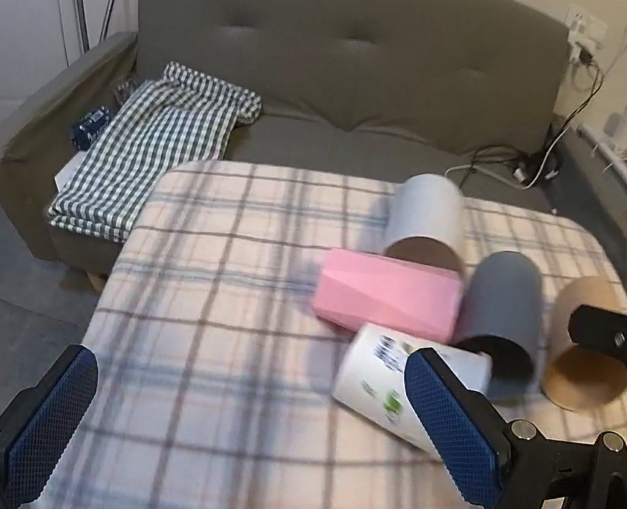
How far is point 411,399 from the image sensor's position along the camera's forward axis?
4.26 inches

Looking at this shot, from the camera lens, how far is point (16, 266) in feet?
2.711

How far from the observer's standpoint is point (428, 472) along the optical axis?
214mm

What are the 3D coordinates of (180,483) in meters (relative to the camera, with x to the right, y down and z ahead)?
(-0.073, 0.138, 0.184)

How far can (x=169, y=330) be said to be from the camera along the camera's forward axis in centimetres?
25.4

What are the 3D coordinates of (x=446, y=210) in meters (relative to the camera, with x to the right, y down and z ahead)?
(0.111, -0.035, 0.298)

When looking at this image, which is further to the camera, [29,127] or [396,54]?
[396,54]

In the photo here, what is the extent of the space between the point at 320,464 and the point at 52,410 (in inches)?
7.21

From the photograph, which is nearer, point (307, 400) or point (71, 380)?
point (71, 380)

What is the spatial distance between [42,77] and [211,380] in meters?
1.407

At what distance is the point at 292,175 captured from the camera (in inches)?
16.07

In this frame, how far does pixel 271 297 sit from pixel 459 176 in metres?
0.722

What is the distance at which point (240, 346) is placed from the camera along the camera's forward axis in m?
0.258

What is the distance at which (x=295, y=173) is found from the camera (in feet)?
1.348

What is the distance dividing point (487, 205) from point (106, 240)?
1.997 ft

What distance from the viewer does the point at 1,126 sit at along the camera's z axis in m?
0.526

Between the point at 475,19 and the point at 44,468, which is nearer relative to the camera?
the point at 44,468
